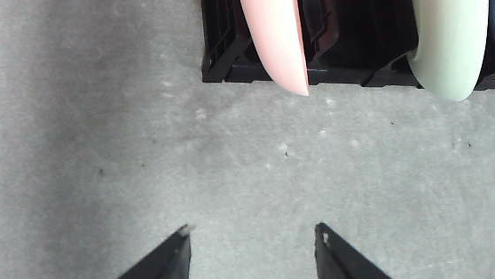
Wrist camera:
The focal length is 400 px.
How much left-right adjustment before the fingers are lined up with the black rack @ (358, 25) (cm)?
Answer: 9.8 cm right.
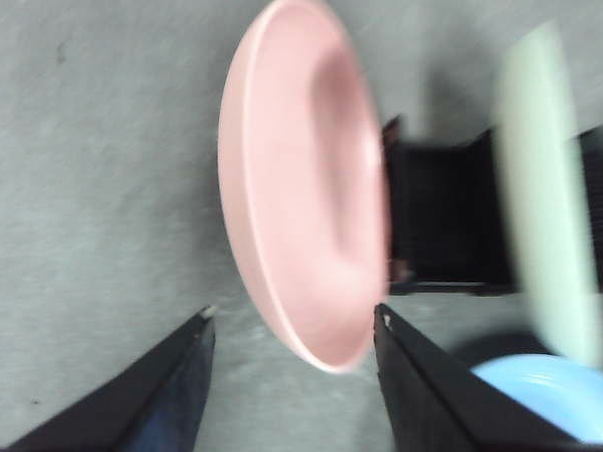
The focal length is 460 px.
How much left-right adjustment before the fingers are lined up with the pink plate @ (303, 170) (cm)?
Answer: 0.3 cm right.
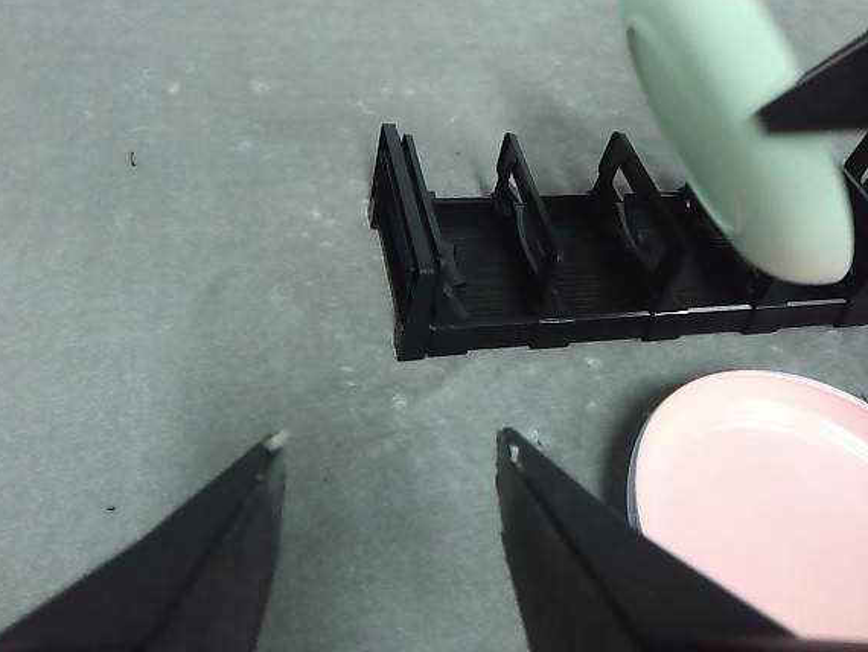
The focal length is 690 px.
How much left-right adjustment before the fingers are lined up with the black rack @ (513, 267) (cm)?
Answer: 7.8 cm right.
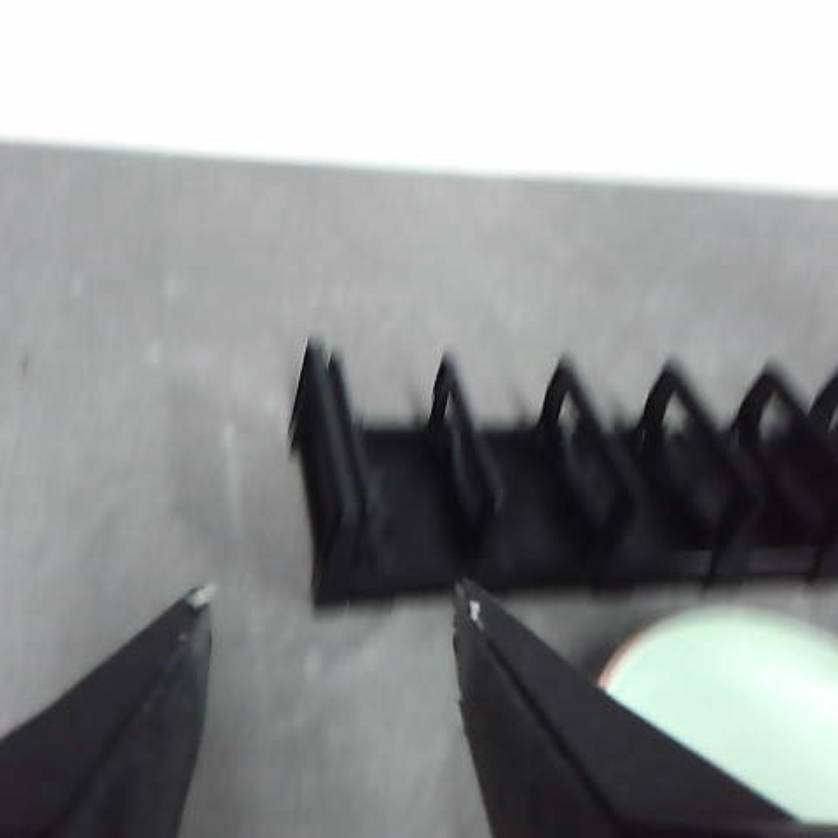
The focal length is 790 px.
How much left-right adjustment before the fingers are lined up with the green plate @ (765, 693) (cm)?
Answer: 22.0 cm right.
